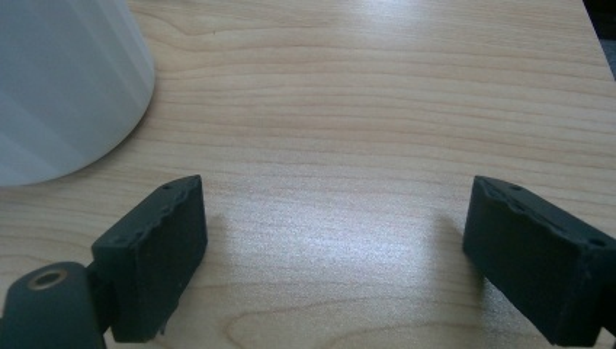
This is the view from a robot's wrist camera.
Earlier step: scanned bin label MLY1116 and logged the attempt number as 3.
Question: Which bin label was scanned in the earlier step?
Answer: MLY1116

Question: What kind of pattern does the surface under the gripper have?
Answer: light wood grain

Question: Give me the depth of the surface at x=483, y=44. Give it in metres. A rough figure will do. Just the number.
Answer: 0.15

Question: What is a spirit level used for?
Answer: A spirit level is used to check whether a surface is perfectly horizontal or vertical.

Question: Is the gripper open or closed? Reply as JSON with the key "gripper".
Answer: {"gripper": "open"}

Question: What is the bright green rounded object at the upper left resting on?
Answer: The rounded object at the upper left is white, not green, and it is resting on the table.

